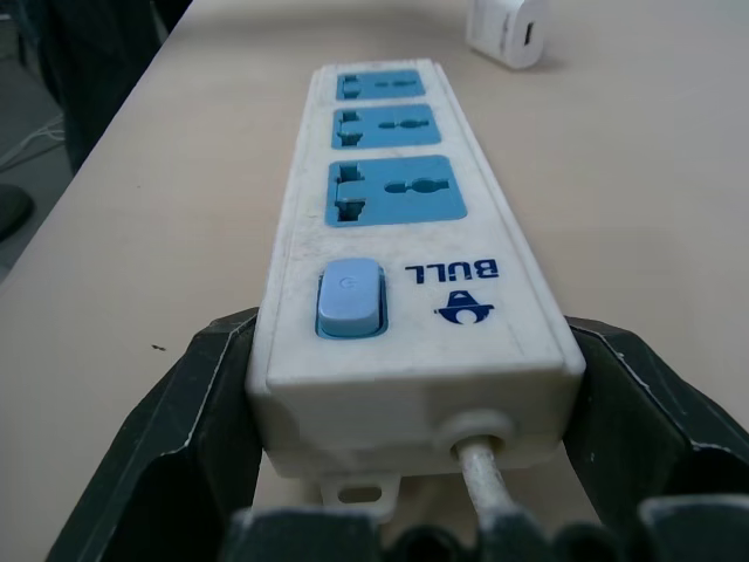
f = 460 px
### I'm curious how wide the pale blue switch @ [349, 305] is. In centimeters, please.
Around 1.1 cm

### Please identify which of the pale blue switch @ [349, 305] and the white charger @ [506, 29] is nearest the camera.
The pale blue switch

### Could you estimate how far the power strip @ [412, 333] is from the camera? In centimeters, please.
Around 7.7 cm

